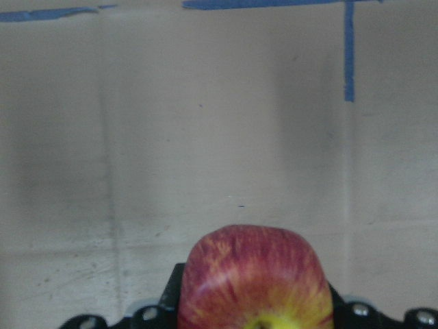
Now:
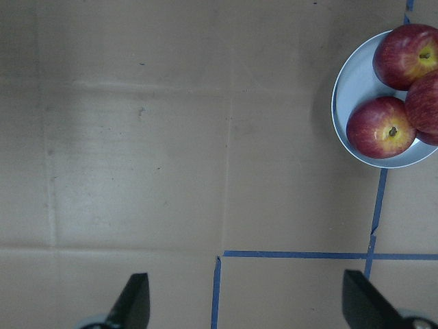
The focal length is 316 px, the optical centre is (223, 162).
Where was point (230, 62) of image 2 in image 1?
[353, 191]
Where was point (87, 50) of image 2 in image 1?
[174, 198]
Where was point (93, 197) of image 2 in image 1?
out of view
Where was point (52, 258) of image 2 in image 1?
out of view
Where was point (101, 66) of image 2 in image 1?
[193, 214]
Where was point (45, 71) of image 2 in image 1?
[123, 229]
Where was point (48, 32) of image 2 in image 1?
[126, 182]
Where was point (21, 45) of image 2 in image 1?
[93, 201]
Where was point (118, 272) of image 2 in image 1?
out of view
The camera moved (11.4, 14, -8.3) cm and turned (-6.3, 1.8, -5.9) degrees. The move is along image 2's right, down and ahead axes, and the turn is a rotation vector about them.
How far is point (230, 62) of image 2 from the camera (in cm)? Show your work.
Same point in image 1: (353, 191)
Lens distortion: small
With the camera's turn undone = (353, 191) rotated by (6.3, -1.8, 5.9) degrees = (339, 169)
Parallax in x = 339 - 230 = 109 px
Pixels from centre = 339 - 223 = 116 px
Depth = (focal length * move right - pixels from centre * move ahead) / parallax = (316 * 11.4 - 116 * (-8.3)) / 109 = (3602.4 - (-962.8)) / 109 = 4565.2 / 109 = 41.9 cm
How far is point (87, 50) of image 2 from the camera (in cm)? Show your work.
Same point in image 1: (174, 198)
Lens distortion: small
With the camera's turn undone = (174, 198) rotated by (6.3, -1.8, 5.9) degrees = (162, 158)
Parallax in y = 158 - 50 = 108 px
Pixels from centre = 158 - 162 = -4 px
Depth = (focal length * move down - pixels from centre * move ahead) / parallax = (316 * 14 - (-4) * (-8.3)) / 108 = (4424 - 33.2) / 108 = 4390.8 / 108 = 40.7 cm
